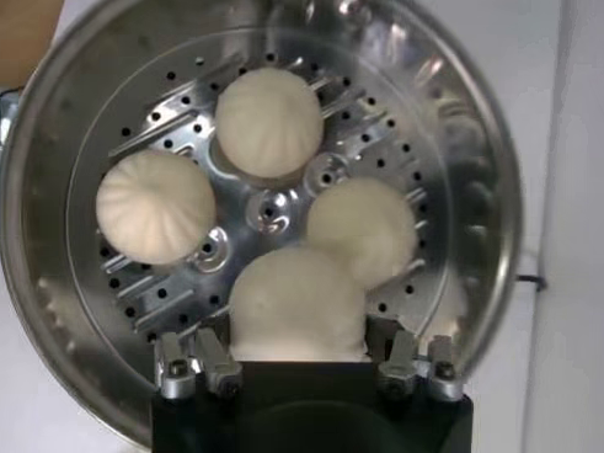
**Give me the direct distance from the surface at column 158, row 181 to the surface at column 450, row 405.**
about 192 millimeters

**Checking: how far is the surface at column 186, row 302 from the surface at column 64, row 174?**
about 122 millimeters

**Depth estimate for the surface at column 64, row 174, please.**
about 266 millimeters

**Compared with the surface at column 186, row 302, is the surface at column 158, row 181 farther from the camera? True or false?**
false

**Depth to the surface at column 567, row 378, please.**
about 418 millimeters

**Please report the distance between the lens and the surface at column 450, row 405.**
about 146 millimeters

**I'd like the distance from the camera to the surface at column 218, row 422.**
about 128 millimeters

